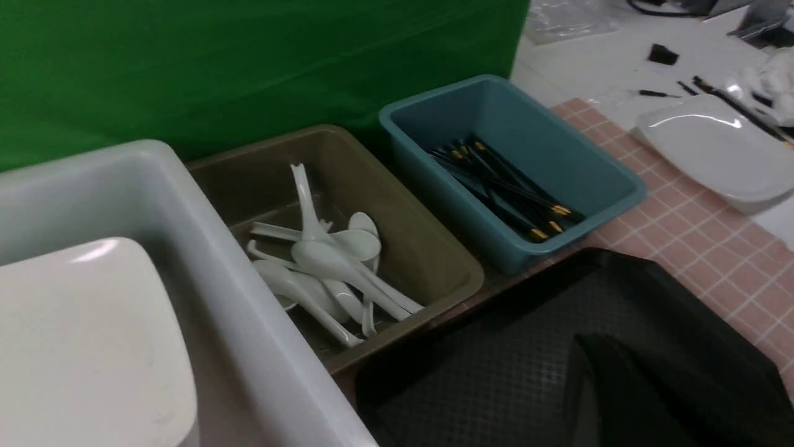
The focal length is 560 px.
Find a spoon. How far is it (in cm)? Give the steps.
Location: (315, 255)
Edges: (293, 245), (391, 297)
Span in pixels = √((391 − 293)² + (297 − 245)²) = 111 px
Actual span ≈ 12.4 cm
Distance from the camera = focal length × actual span / span in pixels = 560 × 12.4 / 111 = 62.6 cm
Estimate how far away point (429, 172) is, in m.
0.708
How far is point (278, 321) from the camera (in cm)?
43.3
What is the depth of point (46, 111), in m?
0.490
